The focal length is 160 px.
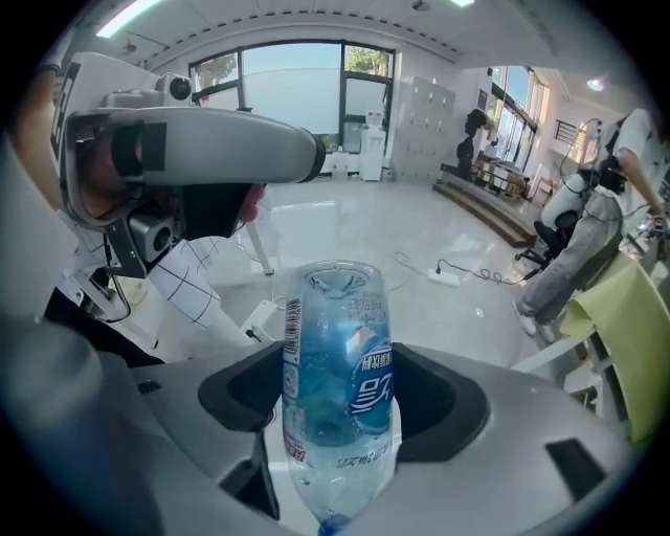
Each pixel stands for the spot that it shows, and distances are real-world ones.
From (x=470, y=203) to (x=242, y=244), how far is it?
2911mm

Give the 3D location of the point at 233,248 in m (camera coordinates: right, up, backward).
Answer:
(-0.795, 0.151, -1.105)

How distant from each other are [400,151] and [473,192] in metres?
1.406

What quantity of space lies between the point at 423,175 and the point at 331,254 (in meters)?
2.662

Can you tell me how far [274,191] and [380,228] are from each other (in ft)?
5.581

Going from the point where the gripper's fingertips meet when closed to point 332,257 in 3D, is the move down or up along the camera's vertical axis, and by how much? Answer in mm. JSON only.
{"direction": "up", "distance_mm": 127}

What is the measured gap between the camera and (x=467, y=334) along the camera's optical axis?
0.638 m

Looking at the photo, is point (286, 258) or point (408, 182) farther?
point (408, 182)

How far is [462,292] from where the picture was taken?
0.828 m

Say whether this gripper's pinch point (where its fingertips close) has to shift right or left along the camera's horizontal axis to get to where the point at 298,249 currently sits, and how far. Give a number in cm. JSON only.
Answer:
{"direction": "left", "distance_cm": 25.7}

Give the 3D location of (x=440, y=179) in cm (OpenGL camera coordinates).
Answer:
(210.0, 179.3, -262.7)

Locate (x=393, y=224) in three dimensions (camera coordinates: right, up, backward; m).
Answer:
(0.526, 0.404, -1.395)

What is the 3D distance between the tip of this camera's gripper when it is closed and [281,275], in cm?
87.6

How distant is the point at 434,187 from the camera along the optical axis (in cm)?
240.4

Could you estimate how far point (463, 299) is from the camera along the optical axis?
0.790 metres

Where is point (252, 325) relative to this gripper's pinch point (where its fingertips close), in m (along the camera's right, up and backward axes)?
(-0.377, -0.209, -0.552)

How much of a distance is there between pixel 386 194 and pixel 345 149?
4.805 ft

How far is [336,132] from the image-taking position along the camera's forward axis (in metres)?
2.346

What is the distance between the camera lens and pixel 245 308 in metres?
0.750

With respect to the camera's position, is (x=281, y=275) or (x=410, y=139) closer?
(x=281, y=275)

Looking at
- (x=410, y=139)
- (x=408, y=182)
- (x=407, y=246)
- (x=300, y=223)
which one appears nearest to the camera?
(x=407, y=246)

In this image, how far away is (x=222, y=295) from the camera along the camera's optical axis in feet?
2.606

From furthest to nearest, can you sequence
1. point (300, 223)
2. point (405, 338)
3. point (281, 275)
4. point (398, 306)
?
point (300, 223) > point (281, 275) > point (398, 306) > point (405, 338)

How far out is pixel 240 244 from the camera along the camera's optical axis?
44.76 inches

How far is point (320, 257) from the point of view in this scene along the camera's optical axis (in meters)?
1.046

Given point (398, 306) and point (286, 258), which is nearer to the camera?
point (398, 306)

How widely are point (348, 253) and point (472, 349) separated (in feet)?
2.983
